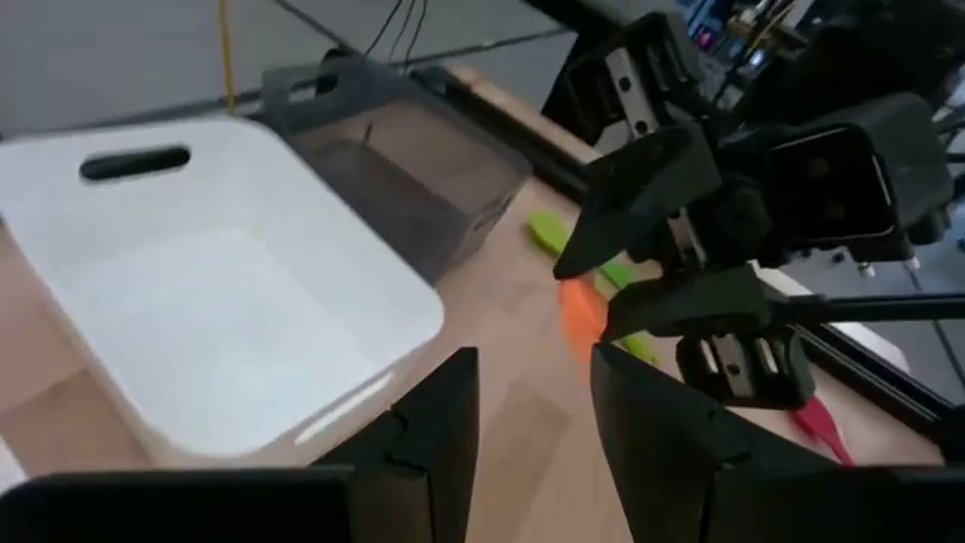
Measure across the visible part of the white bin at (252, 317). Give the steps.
Real span ≈ 14.1 cm
Opposite edges: (86, 348), (329, 190)
Span in the image = sqrt((329 - 86)^2 + (348 - 190)^2) = 290 px
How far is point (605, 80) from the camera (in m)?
0.23
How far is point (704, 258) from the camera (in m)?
0.21
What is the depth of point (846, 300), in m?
0.51
